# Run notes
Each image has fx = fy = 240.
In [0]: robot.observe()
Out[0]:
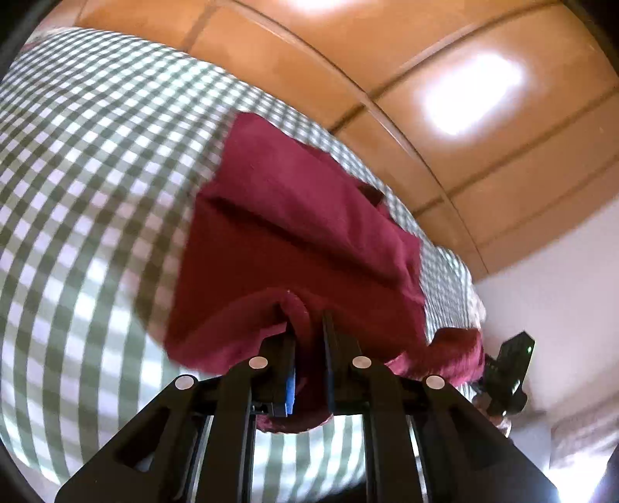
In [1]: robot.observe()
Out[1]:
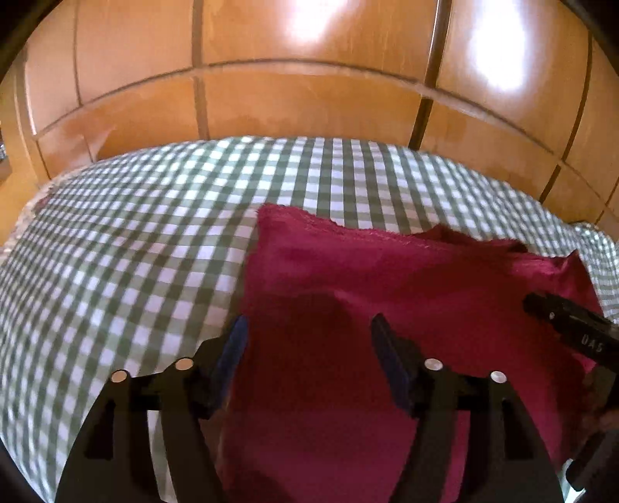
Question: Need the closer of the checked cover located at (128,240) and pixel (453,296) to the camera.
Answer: pixel (453,296)

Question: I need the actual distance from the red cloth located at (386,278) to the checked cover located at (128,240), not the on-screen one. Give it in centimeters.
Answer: 24.9

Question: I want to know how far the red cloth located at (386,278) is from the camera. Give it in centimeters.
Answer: 17.2

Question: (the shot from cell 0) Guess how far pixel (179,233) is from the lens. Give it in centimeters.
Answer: 17.6

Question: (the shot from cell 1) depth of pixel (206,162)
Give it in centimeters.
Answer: 29.1

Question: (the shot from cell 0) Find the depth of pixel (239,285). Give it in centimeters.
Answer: 19.1

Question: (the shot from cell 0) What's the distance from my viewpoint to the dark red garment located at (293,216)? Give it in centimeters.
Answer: 25.9

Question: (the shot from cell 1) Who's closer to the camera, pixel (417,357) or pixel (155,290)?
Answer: pixel (417,357)

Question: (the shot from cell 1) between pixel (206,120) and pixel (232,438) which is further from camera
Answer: pixel (206,120)

